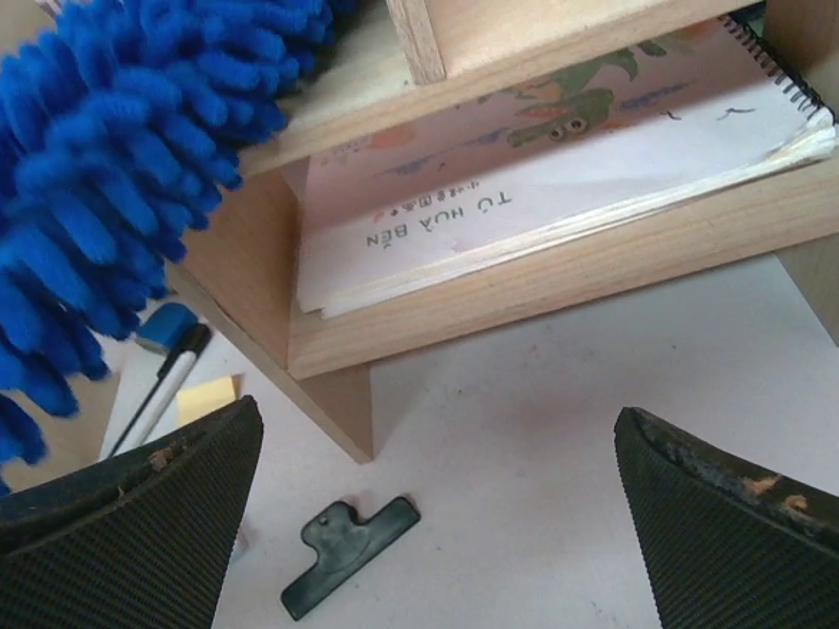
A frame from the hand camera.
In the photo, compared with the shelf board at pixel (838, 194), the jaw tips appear lower.
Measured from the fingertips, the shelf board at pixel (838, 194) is 9.5 inches away.
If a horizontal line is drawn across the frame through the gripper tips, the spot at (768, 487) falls below it.
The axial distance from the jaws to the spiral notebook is 7.8 inches.
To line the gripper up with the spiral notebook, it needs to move 2.7 inches to the right.
